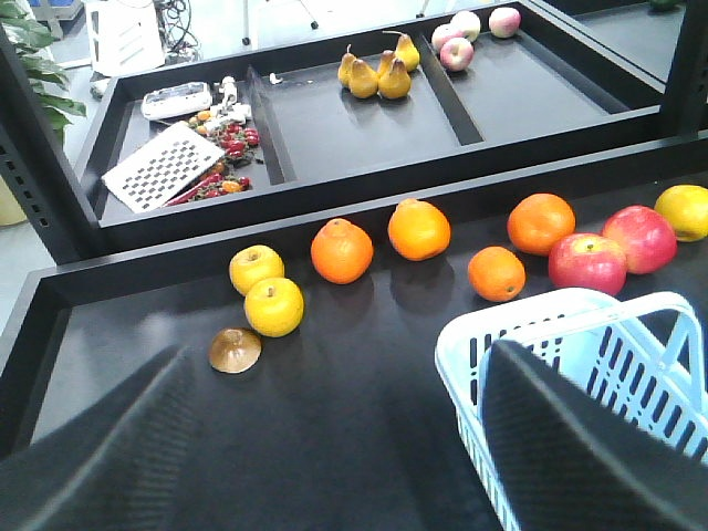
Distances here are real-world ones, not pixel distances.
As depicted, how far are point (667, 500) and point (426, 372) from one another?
63.6 cm

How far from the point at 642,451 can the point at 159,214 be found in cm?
90.6

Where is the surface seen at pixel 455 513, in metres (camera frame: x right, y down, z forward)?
(0.112, 0.268, 0.549)

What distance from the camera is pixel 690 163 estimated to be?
906 mm

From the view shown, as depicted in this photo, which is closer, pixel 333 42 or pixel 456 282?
pixel 456 282

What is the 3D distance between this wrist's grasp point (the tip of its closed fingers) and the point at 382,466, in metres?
0.520

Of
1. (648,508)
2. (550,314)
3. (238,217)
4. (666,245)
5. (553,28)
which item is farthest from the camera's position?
(553,28)

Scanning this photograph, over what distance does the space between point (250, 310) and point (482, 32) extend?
114.0 centimetres

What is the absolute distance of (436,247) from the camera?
0.796 metres

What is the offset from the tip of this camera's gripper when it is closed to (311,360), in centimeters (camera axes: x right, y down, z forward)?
(-4.1, 12.2, 59.7)

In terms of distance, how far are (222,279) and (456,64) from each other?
0.800 m

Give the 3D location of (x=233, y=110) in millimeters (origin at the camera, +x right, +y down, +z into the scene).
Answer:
(-251, -310, 1271)

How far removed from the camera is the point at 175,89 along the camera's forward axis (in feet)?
4.412

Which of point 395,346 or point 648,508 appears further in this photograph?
point 395,346

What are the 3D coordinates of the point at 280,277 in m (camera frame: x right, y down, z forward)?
(-0.090, 0.049, 0.796)

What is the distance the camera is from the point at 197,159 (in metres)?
1.093

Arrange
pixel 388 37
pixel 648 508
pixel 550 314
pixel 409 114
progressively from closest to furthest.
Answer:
pixel 648 508 → pixel 550 314 → pixel 409 114 → pixel 388 37

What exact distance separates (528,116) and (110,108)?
0.943 metres

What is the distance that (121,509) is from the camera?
7.9cm

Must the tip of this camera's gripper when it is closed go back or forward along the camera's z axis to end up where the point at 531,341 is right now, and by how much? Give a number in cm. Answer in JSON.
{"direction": "forward", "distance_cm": 30.9}

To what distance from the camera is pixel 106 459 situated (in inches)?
2.95

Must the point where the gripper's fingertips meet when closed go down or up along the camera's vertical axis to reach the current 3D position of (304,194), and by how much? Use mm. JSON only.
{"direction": "up", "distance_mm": 114}

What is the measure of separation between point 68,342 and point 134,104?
811mm

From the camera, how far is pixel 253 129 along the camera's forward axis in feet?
4.072

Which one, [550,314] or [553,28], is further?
[553,28]

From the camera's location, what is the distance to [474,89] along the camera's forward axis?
49.93 inches

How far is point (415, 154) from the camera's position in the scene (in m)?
1.087
